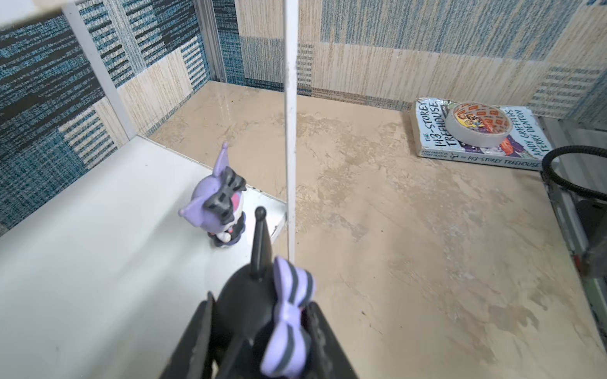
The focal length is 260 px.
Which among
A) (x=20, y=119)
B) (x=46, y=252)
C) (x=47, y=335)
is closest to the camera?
(x=47, y=335)

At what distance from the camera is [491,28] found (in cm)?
49.1

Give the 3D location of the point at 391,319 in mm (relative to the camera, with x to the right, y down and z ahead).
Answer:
(95, 137, 329)

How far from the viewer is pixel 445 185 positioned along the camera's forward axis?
1.510ft

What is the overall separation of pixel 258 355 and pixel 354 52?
2.025 feet

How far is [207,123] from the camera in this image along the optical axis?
0.55m

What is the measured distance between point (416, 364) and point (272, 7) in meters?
0.64

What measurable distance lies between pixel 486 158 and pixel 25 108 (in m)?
0.73

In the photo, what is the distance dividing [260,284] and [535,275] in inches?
16.22

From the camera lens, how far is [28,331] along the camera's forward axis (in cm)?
14.7

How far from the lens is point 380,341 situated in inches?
12.38

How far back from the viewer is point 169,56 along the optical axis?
0.55 metres

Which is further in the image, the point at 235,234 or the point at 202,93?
the point at 202,93

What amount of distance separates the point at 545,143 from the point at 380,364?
17.38 inches

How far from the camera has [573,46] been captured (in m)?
0.48

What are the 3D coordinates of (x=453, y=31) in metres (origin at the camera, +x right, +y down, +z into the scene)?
(0.270, -0.274, 0.509)

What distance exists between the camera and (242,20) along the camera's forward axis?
60.2 cm

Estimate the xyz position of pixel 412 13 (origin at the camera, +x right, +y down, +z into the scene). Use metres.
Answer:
(0.200, -0.311, 0.504)

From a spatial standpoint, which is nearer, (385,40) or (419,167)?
(419,167)

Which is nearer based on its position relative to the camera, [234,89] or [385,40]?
[385,40]

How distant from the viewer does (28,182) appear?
1.154 ft

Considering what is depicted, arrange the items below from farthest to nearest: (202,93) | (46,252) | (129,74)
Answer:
1. (202,93)
2. (129,74)
3. (46,252)

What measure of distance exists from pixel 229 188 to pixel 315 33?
21.23 inches
